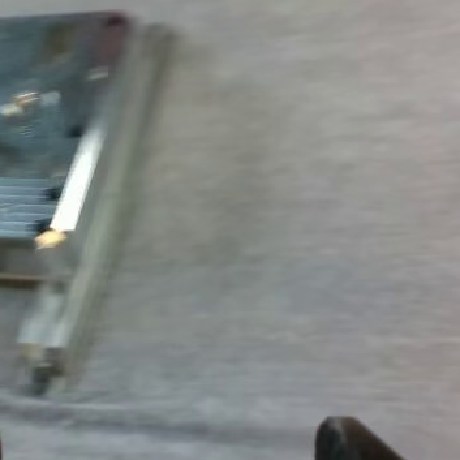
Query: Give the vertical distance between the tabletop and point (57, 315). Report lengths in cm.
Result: Its height is 2.1 centimetres.
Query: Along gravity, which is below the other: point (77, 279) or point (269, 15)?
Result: Point (269, 15) is lower.
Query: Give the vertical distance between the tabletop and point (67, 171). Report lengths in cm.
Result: Its height is 5.8 centimetres.
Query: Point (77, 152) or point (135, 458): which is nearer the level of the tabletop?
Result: It's point (135, 458).
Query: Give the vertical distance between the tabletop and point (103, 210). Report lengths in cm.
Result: Its height is 2.4 centimetres.
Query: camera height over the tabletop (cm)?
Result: The camera is at 35.2 centimetres.
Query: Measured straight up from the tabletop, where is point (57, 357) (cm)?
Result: Its height is 1.8 centimetres.
